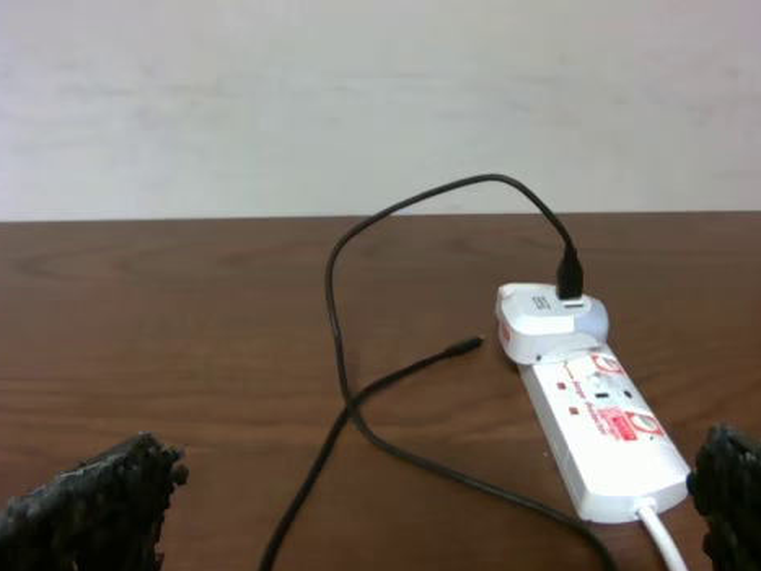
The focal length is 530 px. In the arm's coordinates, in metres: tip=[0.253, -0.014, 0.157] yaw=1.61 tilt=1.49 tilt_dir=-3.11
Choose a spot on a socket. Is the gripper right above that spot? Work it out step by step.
Socket: pixel (605, 420)
Going straight down, the gripper lands: below the image
Offset right in the image ≈ 0.105 m
Offset up in the image ≈ 0.163 m
Image right, in the arm's axes = (cos(yaw), sin(yaw)) = (cos(1.61), sin(1.61)) = (-0.039, 0.999)
Image up, in the arm's axes = (-sin(yaw), cos(yaw)) = (-0.999, -0.039)
Move = offset right × image right + offset up × image up = 0.105 × (-0.039, 0.999) + 0.163 × (-0.999, -0.039) = (-0.167, 0.099) m
Target = tip + move = (0.253, -0.014) + (-0.167, 0.099) = (0.086, 0.085) m
Length of the move = √((-0.167)² + 0.099²) = 0.194 m
Lined up (within 0.02 m)? 0.194 ≥ 0.02, so no
